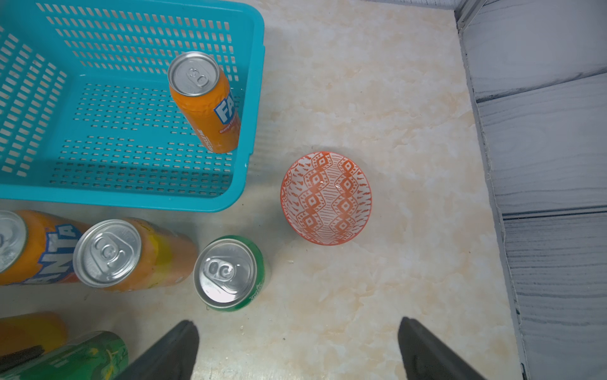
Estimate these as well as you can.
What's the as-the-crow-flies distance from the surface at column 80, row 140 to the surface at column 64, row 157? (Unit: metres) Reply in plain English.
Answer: The vector from the surface at column 80, row 140 to the surface at column 64, row 157 has a length of 0.030 metres.
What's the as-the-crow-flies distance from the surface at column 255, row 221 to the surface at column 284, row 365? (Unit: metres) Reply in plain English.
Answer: The vector from the surface at column 255, row 221 to the surface at column 284, row 365 has a length of 0.176 metres.
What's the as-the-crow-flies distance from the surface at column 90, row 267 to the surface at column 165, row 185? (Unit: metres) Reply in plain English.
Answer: The vector from the surface at column 90, row 267 to the surface at column 165, row 185 has a length of 0.153 metres.
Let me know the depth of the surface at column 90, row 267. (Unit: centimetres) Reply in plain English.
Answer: The estimated depth of the surface at column 90, row 267 from the camera is 17.8 centimetres.
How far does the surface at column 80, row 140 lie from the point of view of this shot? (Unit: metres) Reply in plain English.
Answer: Measured from the camera, the surface at column 80, row 140 is 0.321 metres away.
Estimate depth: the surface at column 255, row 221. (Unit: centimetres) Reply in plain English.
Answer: From the viewpoint of this photo, the surface at column 255, row 221 is 30.8 centimetres away.
